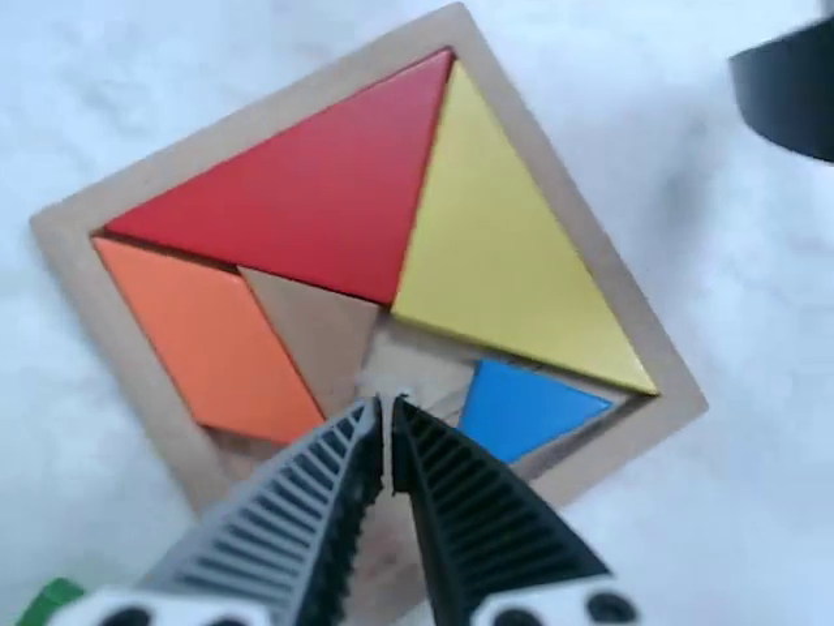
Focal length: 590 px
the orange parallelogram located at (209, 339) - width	2.6 cm
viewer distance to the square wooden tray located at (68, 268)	13.8 cm
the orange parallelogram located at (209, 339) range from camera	13.8 cm
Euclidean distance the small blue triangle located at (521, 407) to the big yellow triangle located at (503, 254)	3.8 cm
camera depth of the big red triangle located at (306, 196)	14.3 cm
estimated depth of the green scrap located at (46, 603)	12.6 cm
